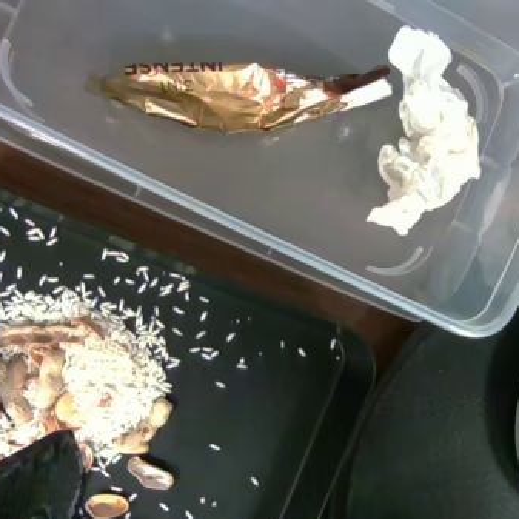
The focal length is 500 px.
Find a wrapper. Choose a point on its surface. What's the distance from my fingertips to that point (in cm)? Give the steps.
Where the fingertips would meet: at (324, 455), depth ≈ 9.5 cm
Wrapper: at (213, 94), depth ≈ 27.9 cm
Forward = object depth − fingertip depth = 27.9 − 9.5 = 18.4 cm
Right of the fingertips ≈ -6.4 cm
Down from the fingertips ≈ -13.7 cm
Distance = √(forward² + right² + down²) = √(18.4² + (-6.4)² + (-13.7)²) = 23.8 cm
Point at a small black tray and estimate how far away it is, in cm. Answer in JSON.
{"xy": [282, 415], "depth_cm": 31.3}
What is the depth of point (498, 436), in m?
0.337
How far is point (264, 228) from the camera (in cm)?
30.9
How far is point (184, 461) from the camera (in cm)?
30.3
